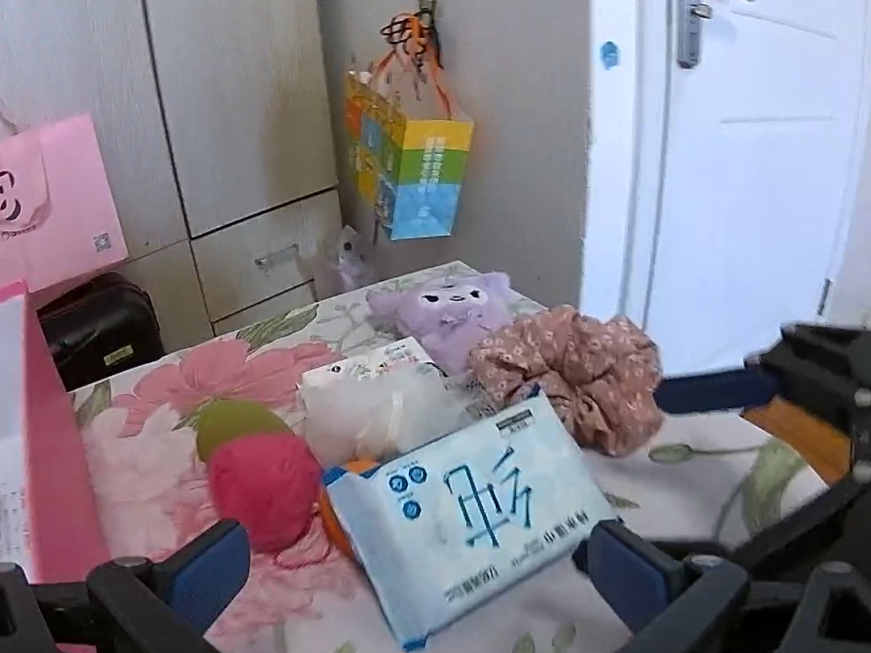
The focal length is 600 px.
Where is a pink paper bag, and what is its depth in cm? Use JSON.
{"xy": [19, 213], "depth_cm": 72.9}
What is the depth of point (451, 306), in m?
0.401
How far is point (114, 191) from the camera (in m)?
0.921
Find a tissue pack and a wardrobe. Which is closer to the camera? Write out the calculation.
Tissue pack: pixel (469, 526), depth: about 25.1 cm
Wardrobe: pixel (212, 52), depth: about 92.0 cm
Compare the depths: 25.1 < 92.0
Closer: tissue pack
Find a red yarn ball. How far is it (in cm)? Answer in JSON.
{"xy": [266, 490], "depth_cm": 27.4}
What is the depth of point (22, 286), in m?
0.316
